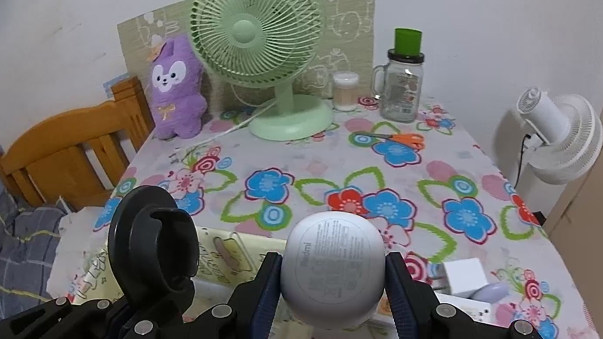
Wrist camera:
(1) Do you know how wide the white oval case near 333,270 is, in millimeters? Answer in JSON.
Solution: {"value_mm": 43}
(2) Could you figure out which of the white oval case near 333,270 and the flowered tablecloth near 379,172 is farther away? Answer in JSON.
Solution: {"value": "flowered tablecloth"}
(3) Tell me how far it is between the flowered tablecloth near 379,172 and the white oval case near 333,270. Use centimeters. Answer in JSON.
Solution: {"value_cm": 31.3}
